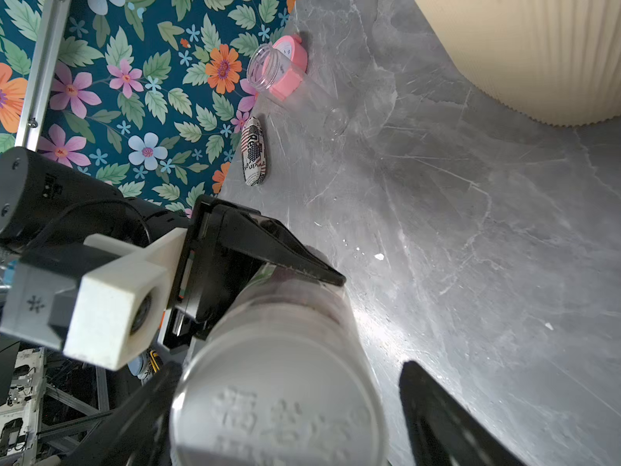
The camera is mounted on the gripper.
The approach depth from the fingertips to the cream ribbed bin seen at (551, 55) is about 13.9 cm.
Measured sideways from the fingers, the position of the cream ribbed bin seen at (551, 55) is 17.5 cm right.
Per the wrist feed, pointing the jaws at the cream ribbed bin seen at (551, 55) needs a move up.
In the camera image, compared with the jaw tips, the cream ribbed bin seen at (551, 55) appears higher.
